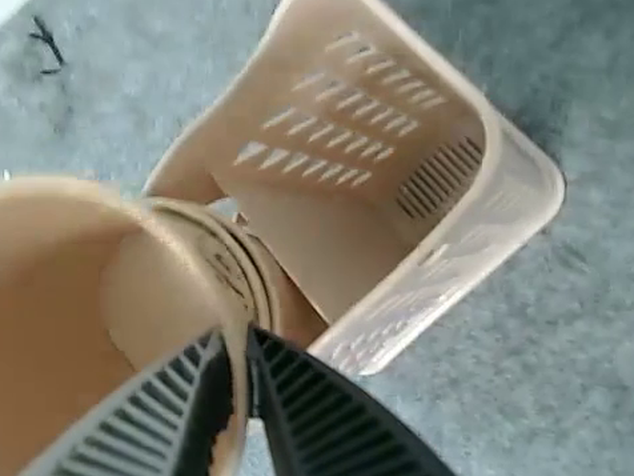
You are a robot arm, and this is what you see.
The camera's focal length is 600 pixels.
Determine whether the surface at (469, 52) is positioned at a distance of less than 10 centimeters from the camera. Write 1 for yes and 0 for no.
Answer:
0
